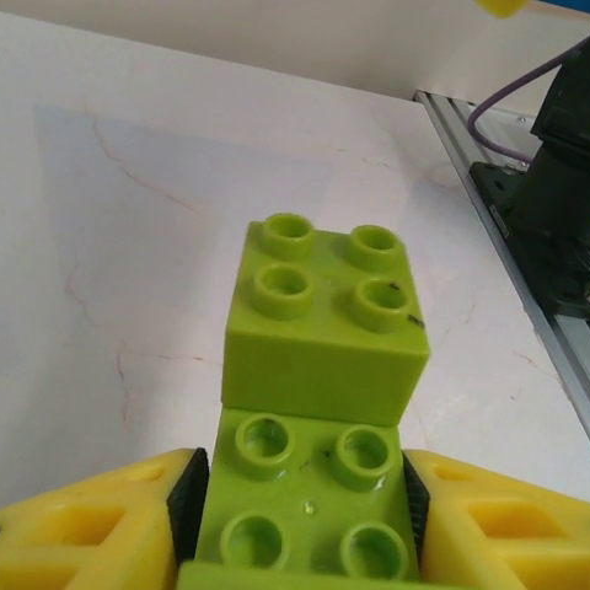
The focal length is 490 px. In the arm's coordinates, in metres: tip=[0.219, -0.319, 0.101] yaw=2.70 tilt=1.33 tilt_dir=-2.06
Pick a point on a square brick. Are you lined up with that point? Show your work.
Square brick: at (326, 320)
Where the gripper would land, going straight down: (300, 474)
Gap right in the picture ≈ -0.002 m
Gap up in the picture ≈ 0.009 m
Picture right, in the arm's axes = (cos(yaw), sin(yaw)) = (cos(2.70), sin(2.70)) = (-0.904, 0.427)
Picture up, in the arm's axes = (-sin(yaw), cos(yaw)) = (-0.427, -0.904)
Move = gap right * picture right + gap up * picture up = -0.002 * (-0.904, 0.427) + 0.009 * (-0.427, -0.904) = (-0.002, -0.009) m
Target = tip + move = (0.219, -0.319) + (-0.002, -0.009) = (0.217, -0.328) m
Length of the move = sqrt((-0.002)^2 + (-0.009)^2) = 0.009 m
Lined up (within 0.02 m)? 0.009 < 0.02, so yes
